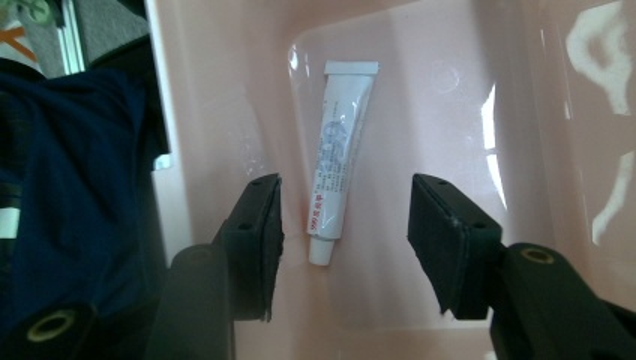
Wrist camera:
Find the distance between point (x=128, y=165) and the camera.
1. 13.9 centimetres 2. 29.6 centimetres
2
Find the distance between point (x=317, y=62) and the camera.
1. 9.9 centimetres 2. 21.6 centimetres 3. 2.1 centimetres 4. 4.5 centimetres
2
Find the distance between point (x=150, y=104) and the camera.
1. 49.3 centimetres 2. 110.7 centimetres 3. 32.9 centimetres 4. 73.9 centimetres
3
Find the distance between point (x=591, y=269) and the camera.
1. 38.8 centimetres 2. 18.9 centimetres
2
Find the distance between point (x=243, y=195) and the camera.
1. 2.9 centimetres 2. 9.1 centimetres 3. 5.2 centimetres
2
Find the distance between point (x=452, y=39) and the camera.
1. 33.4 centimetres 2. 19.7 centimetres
2
